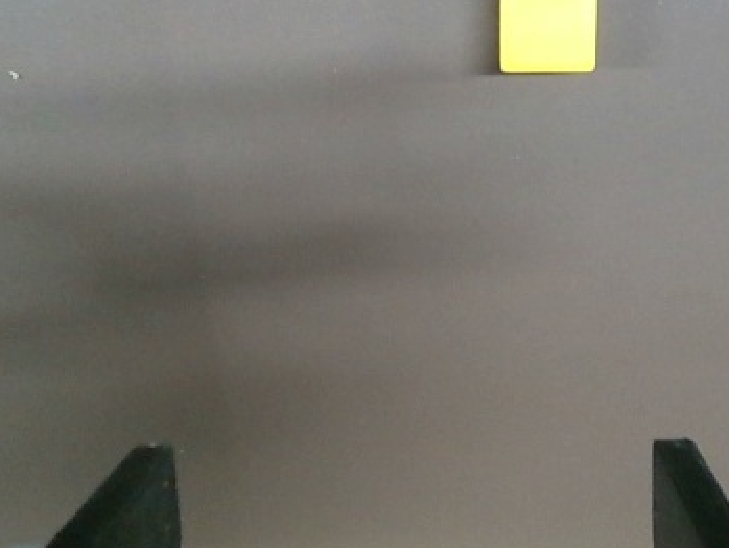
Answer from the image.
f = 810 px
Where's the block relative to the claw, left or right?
right

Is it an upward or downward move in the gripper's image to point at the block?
up

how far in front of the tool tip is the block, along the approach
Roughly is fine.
29cm

